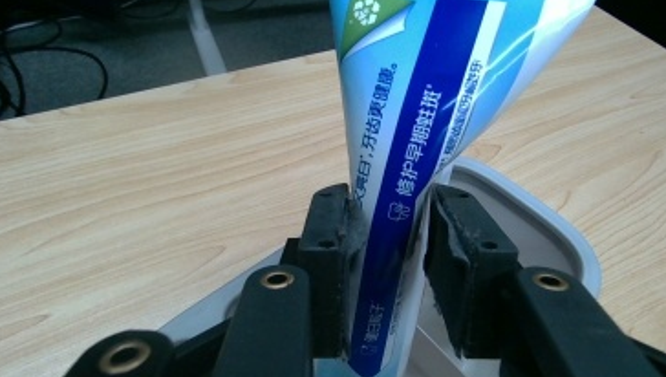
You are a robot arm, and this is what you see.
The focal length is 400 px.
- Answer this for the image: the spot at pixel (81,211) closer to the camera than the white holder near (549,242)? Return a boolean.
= False
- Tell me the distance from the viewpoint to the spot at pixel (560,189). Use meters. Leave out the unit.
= 0.297
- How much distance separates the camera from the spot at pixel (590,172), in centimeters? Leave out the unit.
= 30.9
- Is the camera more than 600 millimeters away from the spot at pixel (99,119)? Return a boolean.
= False
